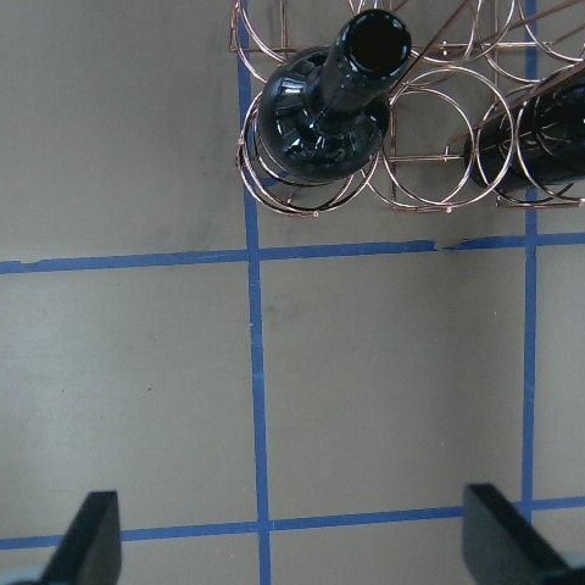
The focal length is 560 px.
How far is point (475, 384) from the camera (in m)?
0.49
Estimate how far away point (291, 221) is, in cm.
46.7
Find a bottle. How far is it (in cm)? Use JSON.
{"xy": [322, 122], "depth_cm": 27.8}
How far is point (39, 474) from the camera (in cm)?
48.1
